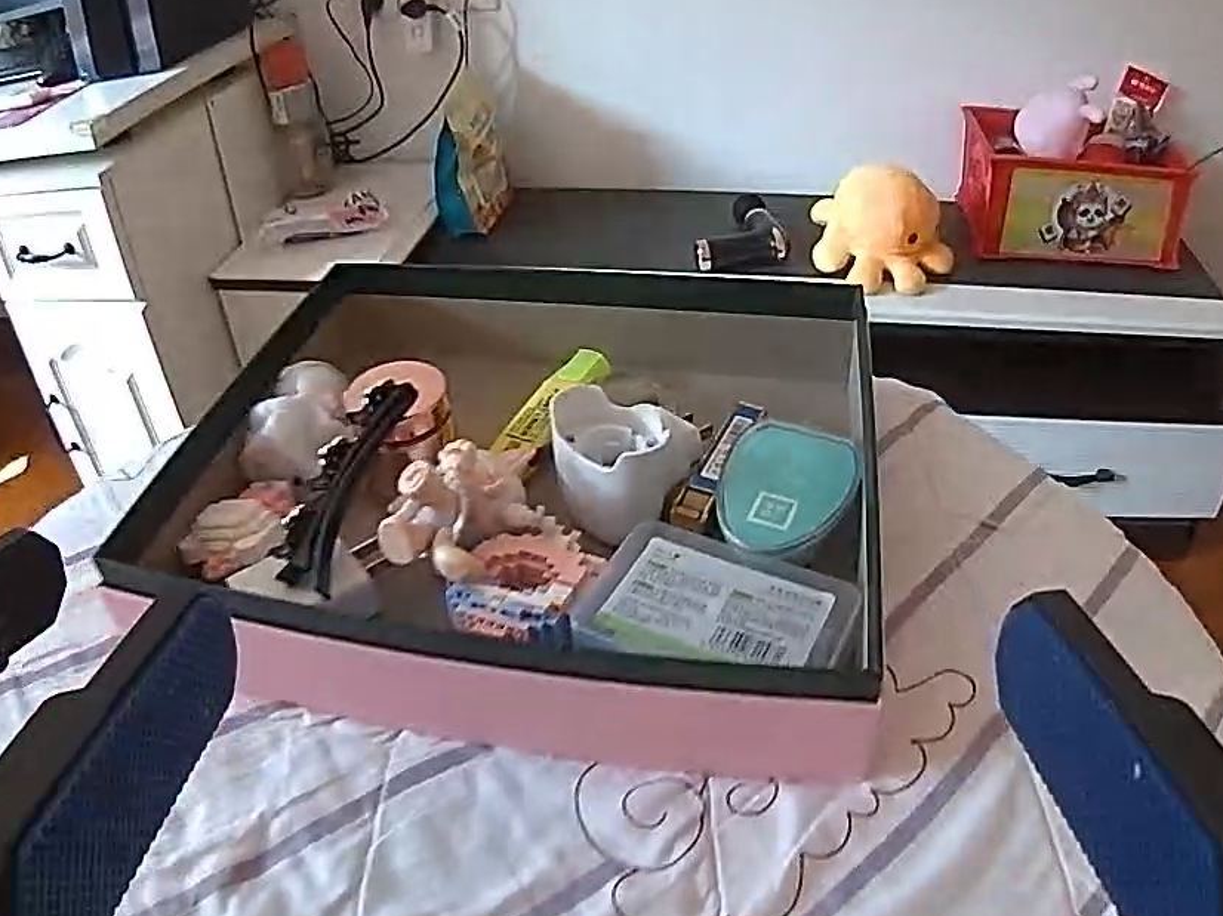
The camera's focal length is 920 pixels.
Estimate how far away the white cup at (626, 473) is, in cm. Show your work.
Actual size ≈ 4.9 cm
Endpoints: (552, 450), (672, 488)
Size in the image = √((672 - 552)² + (488 - 450)²) = 126 px
Depth = focal length · actual size / size in the image = 920 · 4.9 / 126 = 35.8 cm
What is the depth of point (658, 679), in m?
0.26
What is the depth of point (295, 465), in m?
0.38
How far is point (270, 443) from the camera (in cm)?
37.7
